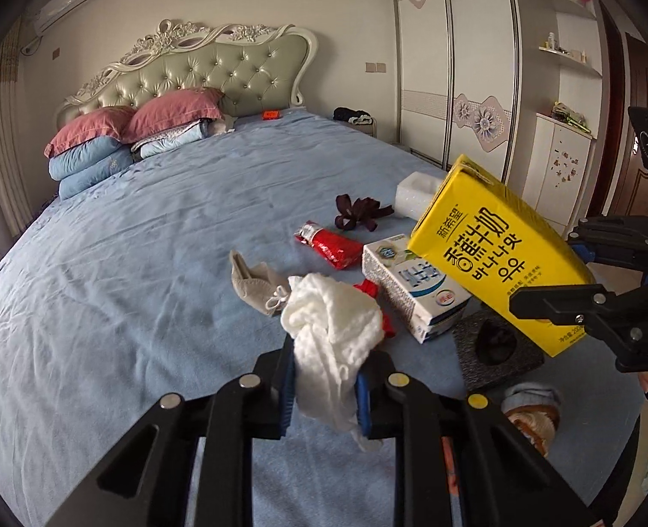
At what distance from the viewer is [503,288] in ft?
0.349

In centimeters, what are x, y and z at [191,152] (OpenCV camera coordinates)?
(-57.9, -48.5, 97.7)

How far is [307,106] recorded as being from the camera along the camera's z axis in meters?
1.816

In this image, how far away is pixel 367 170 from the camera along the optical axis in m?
0.577

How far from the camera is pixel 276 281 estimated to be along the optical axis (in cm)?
25.6

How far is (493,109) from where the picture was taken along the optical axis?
45.30 inches

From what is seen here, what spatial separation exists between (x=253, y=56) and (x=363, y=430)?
203.5 centimetres

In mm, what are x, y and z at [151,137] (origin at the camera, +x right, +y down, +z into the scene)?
(-977, -723, 1137)

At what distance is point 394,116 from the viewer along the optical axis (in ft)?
6.766

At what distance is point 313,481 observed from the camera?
13.3 cm

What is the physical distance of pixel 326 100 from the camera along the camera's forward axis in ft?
5.987

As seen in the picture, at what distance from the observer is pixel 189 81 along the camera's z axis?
1319mm

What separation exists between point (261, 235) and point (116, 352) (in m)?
0.259

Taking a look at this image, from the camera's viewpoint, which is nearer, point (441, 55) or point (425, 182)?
point (425, 182)

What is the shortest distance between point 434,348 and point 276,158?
0.662m

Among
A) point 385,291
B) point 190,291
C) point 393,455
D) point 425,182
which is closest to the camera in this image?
point 393,455

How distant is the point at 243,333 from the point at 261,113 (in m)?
1.815

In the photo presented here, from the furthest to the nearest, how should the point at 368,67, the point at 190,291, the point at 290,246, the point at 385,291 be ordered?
the point at 368,67
the point at 290,246
the point at 190,291
the point at 385,291

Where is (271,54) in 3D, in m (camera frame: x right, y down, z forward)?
(-0.367, -1.463, 1.392)

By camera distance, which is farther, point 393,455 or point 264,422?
point 393,455

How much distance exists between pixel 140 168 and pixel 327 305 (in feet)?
4.360

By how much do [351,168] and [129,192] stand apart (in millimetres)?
716

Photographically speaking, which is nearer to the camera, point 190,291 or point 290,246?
point 190,291
